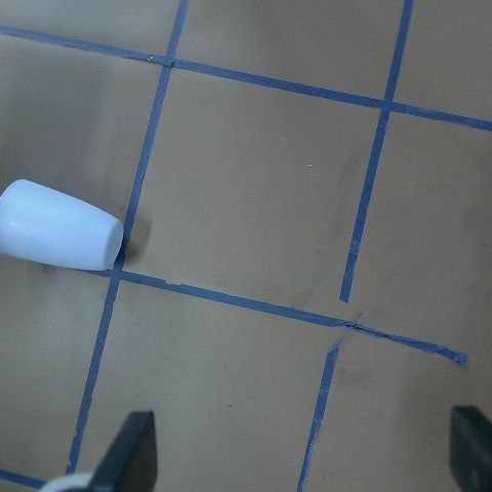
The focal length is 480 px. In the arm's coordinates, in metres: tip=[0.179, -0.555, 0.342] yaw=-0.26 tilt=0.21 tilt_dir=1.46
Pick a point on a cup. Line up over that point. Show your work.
Cup: pixel (42, 224)
Where the gripper would land: (290, 336)
Offset right in the image ~ -0.232 m
Offset up in the image ~ 0.114 m
Image right, in the arm's axes = (cos(yaw), sin(yaw)) = (cos(-0.26), sin(-0.26)) = (0.966, -0.257)
Image up, in the arm's axes = (-sin(yaw), cos(yaw)) = (0.257, 0.966)
Move = offset right * image right + offset up * image up = -0.232 * (0.966, -0.257) + 0.114 * (0.257, 0.966) = (-0.195, 0.170) m
Goal = tip + move = (0.179, -0.555) + (-0.195, 0.170) = (-0.016, -0.385) m
Length of the move = sqrt((-0.195)**2 + 0.170**2) = 0.259 m
Already lined up (within 0.02 m)? 0.259 >= 0.02, so no
